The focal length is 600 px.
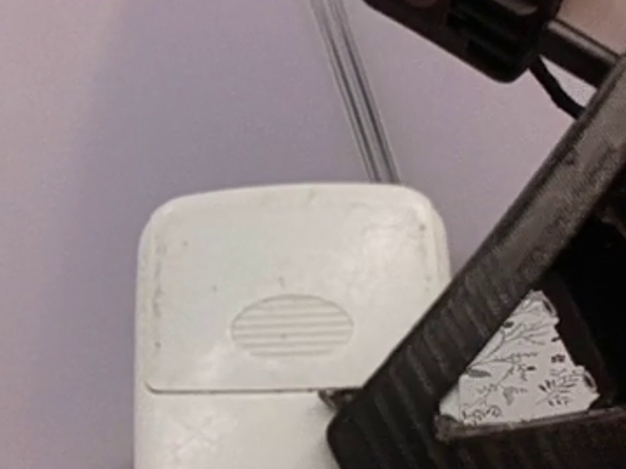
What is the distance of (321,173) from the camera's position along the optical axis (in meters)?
0.82

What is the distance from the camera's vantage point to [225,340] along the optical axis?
0.09m

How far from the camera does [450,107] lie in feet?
2.50

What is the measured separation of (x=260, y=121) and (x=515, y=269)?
70.5 centimetres

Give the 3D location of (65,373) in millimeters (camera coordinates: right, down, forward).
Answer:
(-271, 152, 601)

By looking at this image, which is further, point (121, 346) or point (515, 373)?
point (121, 346)

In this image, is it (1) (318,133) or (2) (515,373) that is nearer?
(2) (515,373)

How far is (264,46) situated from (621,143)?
0.74 meters

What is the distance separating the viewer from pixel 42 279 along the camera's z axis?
1.929ft

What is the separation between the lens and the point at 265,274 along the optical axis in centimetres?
9.5

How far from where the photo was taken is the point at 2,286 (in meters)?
0.56

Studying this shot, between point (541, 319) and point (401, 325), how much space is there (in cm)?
63.4

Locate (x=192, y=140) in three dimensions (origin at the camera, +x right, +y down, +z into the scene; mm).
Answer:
(-144, -113, 699)

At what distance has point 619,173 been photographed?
3.04 inches

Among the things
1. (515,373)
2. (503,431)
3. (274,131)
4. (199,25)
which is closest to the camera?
(503,431)

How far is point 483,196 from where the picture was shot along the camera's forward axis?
0.78 meters

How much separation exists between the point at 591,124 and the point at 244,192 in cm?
5.7
